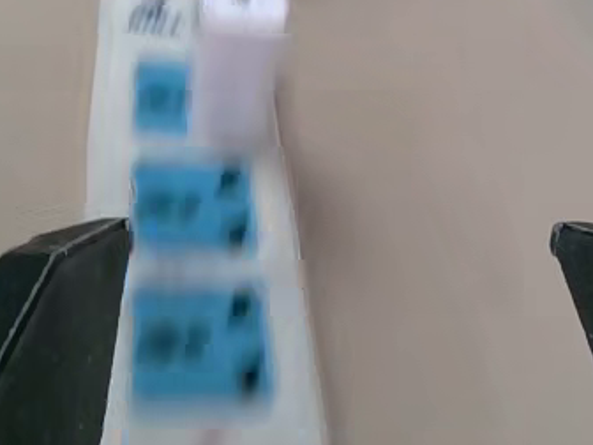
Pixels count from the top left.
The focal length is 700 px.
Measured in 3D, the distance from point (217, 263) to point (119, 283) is 10.7cm.
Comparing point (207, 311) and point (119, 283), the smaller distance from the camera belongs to point (119, 283).
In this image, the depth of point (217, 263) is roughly 20.7cm.
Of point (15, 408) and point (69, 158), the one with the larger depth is point (69, 158).
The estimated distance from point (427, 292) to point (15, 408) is 19.8cm.
